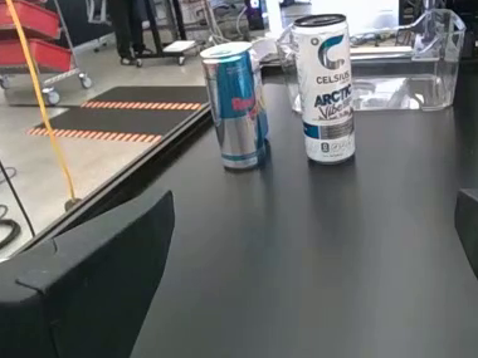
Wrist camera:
How far are the gripper fingertips from the blue can? I need it in cm. 34.5
